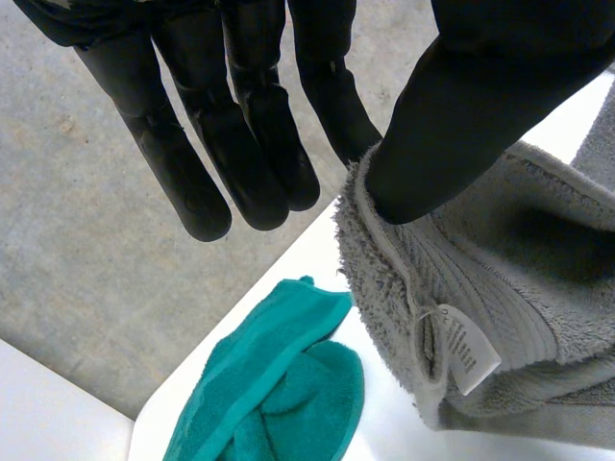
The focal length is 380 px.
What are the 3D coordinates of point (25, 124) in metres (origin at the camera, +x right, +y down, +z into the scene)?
(-0.433, -0.168, 0.572)

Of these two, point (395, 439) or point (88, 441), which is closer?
point (395, 439)

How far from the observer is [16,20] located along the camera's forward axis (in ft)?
1.81

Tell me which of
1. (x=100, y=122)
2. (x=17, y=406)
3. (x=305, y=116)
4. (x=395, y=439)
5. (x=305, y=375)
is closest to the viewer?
(x=395, y=439)

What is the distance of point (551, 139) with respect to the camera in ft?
1.27

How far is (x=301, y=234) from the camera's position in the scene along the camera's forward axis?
0.74 m

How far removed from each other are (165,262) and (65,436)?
0.949 feet

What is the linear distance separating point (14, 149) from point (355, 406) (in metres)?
0.62

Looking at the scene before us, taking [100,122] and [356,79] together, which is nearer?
[100,122]

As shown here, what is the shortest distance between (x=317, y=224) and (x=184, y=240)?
0.798 ft

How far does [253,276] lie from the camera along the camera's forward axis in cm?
72.5

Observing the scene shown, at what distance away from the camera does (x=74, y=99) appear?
588 mm

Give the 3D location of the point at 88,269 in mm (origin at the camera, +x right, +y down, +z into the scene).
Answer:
(-369, 60, 630)

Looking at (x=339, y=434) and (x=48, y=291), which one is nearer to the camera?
(x=339, y=434)

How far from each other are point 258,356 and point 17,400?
0.39 m

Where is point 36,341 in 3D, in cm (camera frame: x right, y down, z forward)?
(-45.1, 17.9, 62.1)

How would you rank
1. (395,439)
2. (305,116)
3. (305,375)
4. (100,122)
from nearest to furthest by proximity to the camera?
(395,439)
(305,375)
(100,122)
(305,116)

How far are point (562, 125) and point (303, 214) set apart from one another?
17.76 inches

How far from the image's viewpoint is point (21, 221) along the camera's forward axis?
1.934 feet

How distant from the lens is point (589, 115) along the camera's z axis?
14.69 inches

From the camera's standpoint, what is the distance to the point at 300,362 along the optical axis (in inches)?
14.36

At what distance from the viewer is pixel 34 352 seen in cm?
62.2

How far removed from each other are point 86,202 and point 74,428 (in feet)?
1.14
